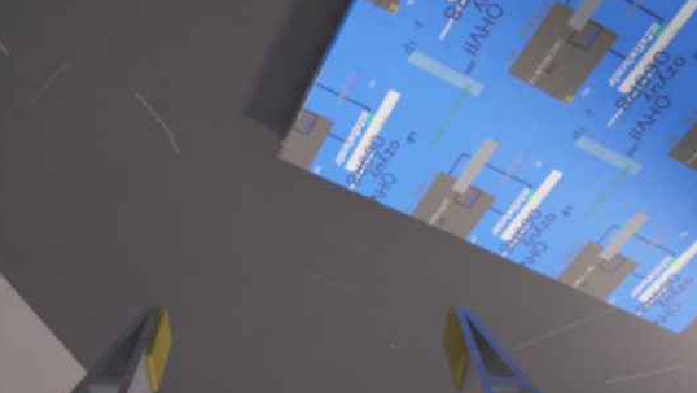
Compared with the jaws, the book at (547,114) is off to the right.
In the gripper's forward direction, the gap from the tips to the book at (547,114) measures 3.0 inches.
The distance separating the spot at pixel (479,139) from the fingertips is 3.9 inches.
